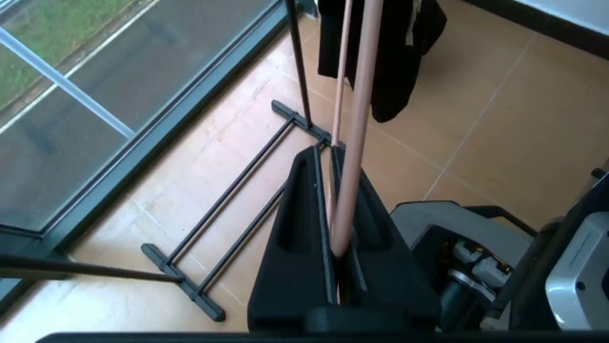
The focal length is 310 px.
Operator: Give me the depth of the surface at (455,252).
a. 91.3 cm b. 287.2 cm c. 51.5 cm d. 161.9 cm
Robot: a. 91.3 cm
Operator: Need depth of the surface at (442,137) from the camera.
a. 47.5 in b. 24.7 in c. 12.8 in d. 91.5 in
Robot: a. 47.5 in
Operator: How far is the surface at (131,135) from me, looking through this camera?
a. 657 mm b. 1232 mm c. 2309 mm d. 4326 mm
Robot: b. 1232 mm
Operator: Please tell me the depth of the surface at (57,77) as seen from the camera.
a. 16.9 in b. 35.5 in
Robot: b. 35.5 in
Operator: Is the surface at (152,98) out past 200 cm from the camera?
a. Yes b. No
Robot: b. No
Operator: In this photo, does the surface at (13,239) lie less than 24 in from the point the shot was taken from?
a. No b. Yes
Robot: a. No
